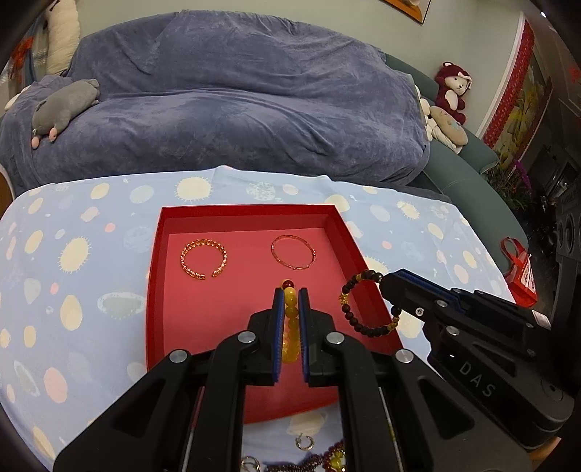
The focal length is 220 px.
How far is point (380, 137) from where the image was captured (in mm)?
927

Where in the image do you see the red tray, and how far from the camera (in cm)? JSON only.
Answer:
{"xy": [155, 291], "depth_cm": 19.4}

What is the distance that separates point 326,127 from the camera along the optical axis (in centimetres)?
83.7

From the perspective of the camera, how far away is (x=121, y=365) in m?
0.152

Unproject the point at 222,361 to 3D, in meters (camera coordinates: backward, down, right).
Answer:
(-0.064, 0.043, -0.023)

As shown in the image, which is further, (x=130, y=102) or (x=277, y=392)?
(x=130, y=102)

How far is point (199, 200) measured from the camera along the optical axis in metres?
0.334

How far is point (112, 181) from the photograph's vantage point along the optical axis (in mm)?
316

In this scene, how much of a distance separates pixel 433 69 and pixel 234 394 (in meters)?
2.482

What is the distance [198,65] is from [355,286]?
1168 mm

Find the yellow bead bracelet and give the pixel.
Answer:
[290,326]

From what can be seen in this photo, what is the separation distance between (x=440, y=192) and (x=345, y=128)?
587 millimetres

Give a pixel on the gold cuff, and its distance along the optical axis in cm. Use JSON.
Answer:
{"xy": [203, 260], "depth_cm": 26.4}

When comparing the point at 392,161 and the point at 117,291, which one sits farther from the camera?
the point at 392,161

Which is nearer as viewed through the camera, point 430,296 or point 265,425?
point 430,296

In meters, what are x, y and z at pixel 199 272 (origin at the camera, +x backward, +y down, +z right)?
(-0.251, 0.044, -0.111)

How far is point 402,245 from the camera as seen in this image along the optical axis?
1.214 feet

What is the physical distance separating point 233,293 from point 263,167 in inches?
26.29

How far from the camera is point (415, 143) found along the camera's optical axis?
3.372 ft

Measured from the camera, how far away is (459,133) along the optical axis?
4.157ft
